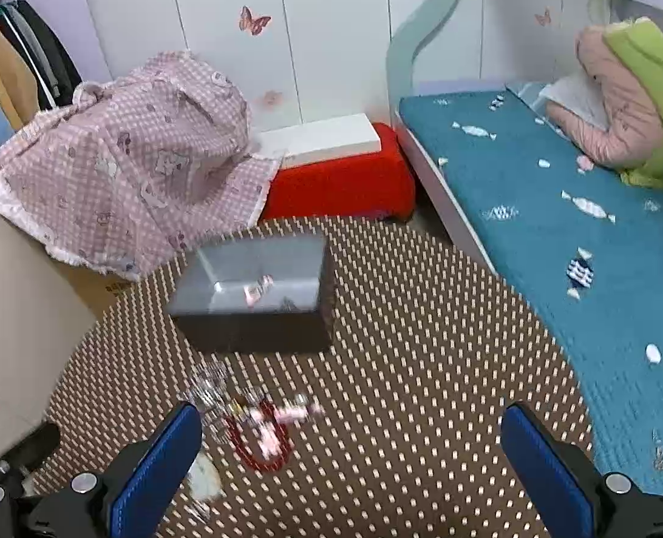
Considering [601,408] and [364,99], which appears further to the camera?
[364,99]

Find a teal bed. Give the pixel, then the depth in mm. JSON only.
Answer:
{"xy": [625, 294], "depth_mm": 635}

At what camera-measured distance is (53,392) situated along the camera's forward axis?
349mm

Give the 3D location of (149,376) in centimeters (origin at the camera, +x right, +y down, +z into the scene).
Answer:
(-19.2, 10.9, 34.9)

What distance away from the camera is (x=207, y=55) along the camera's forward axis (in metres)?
1.261

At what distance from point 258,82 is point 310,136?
329 mm

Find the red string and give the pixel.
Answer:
(271, 466)

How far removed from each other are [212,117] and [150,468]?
123.7 cm

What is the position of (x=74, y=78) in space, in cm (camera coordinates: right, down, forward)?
(-99.9, -76.2, 106.2)

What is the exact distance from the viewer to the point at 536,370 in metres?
0.289

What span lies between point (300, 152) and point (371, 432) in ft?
3.904

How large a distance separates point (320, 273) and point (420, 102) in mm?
1326

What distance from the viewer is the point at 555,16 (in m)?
1.159

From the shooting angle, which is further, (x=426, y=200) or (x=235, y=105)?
(x=426, y=200)

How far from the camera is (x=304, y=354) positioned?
342 millimetres

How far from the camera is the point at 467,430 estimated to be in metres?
0.264

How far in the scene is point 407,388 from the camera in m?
0.303

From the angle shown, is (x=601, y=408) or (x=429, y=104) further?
(x=429, y=104)

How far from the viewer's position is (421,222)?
4.976ft
